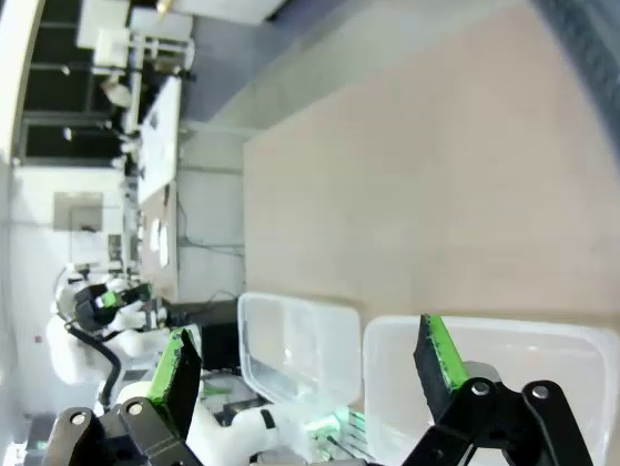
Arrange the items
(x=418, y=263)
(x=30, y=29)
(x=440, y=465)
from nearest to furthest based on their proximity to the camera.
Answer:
(x=440, y=465) < (x=418, y=263) < (x=30, y=29)

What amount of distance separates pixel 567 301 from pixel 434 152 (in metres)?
0.273

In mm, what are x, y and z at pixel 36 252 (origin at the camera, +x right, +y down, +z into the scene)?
(-3043, 212, 3769)

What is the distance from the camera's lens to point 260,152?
1030 millimetres

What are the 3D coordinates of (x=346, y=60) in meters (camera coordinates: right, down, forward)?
(0.211, -0.967, 2.124)

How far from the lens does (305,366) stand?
0.838 m

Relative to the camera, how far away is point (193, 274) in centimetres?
284.6

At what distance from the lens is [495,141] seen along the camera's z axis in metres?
0.456

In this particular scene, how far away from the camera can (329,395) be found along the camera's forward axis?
75.7 centimetres

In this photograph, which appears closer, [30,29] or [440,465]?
[440,465]

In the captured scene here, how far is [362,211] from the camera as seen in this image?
0.683m

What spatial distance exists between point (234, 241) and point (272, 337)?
213.7 cm

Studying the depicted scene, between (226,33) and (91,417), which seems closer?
(91,417)

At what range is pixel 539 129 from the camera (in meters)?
0.402

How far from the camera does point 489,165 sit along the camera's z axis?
466mm

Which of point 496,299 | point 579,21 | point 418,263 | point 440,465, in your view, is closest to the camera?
point 440,465

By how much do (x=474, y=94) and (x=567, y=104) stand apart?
0.137 metres

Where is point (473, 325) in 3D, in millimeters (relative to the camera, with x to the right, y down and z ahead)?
(210, 118, 480)

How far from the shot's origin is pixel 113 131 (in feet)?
13.647

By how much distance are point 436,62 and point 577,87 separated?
0.738 ft

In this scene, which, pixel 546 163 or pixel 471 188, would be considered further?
pixel 471 188

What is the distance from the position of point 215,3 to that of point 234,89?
103.2 centimetres

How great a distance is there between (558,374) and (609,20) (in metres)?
0.389
